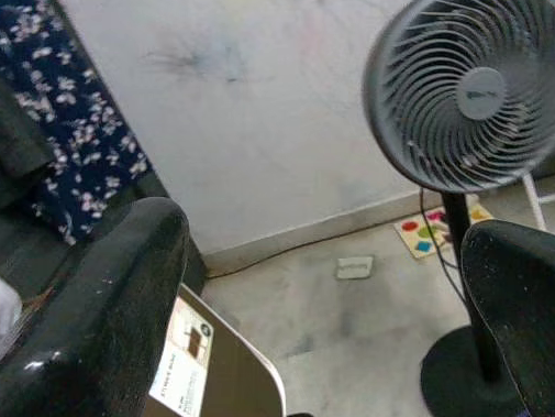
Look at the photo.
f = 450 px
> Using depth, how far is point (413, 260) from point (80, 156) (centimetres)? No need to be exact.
91
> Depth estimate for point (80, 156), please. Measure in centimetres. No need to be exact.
102
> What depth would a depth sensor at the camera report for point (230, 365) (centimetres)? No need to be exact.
40
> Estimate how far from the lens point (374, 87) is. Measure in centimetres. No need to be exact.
53
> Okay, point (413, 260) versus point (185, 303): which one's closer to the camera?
point (185, 303)
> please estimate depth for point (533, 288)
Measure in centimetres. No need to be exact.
8
